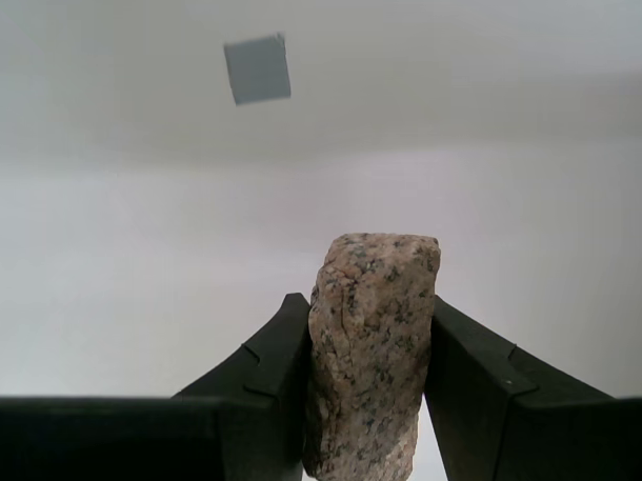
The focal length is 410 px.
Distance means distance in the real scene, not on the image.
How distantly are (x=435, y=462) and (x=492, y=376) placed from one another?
0.509 feet

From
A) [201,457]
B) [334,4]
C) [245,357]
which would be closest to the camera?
[201,457]

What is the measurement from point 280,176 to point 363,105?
0.045 metres

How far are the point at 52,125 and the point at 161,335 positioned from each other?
0.323ft

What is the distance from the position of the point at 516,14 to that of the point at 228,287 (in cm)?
16.2

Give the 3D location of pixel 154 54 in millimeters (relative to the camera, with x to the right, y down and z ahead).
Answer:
(-66, -74, 163)

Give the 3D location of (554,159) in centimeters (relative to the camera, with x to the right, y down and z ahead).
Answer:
(9.8, -3.4, 17.0)

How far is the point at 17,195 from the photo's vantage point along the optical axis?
172mm

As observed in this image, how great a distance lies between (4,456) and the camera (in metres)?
0.036

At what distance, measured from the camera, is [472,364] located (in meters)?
0.068

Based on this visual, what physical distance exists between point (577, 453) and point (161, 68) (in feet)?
0.581

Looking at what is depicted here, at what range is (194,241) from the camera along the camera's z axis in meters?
0.176

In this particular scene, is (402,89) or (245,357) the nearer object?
(245,357)

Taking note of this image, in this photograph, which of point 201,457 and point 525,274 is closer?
point 201,457

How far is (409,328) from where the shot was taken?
7.8cm

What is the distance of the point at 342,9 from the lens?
6.32 inches

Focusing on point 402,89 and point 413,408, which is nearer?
point 413,408

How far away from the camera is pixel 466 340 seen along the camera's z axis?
0.075 m

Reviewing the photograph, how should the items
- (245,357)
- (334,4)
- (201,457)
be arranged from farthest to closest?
(334,4) → (245,357) → (201,457)

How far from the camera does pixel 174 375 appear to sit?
0.605ft

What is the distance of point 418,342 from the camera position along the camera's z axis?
81 mm

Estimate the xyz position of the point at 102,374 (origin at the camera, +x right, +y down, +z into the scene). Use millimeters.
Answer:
(-99, 60, 184)

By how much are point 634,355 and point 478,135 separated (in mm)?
123
